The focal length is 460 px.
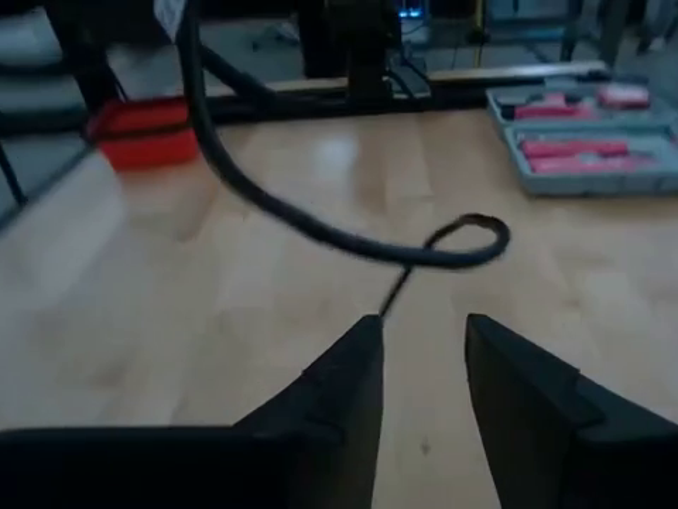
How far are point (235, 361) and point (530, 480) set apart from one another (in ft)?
0.828

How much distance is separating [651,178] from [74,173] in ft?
2.024

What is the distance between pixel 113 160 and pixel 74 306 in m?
0.240

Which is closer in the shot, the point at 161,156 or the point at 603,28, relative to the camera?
the point at 161,156

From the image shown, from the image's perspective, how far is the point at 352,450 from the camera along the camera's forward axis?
0.202ft

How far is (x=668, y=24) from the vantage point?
10.451 feet

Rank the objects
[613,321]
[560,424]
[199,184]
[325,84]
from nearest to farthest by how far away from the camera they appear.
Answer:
[560,424], [613,321], [199,184], [325,84]

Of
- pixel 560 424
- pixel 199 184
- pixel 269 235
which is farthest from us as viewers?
pixel 199 184

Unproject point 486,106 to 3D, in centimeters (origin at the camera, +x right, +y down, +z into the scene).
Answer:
(19.8, -19.7, 60.0)

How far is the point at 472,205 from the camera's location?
41.7cm

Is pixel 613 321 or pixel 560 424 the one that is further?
pixel 613 321

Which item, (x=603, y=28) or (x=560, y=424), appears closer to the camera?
(x=560, y=424)

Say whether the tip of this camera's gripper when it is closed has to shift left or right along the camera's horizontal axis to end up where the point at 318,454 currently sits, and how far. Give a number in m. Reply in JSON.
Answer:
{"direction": "left", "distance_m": 0.023}

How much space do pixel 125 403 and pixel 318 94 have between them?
0.505 metres

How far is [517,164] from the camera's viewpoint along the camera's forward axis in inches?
16.99

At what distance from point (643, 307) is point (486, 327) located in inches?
10.40

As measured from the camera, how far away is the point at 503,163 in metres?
0.474

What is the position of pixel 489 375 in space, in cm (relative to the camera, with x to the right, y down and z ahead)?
(2.9, 2.3, 8.5)

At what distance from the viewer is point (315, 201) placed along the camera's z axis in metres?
0.452

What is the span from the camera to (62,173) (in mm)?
570

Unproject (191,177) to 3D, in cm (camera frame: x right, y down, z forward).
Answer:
(-16.1, -8.5, 52.4)

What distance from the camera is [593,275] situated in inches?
12.68

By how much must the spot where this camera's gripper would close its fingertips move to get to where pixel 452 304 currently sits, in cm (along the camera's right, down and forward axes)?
(5.9, 1.6, 20.8)

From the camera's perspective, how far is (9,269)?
1.363 ft

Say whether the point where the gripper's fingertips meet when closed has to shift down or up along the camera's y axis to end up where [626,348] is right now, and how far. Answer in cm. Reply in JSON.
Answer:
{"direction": "down", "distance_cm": 3.9}

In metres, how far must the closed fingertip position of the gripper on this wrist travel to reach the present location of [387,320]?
0.206

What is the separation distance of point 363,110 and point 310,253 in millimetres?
314
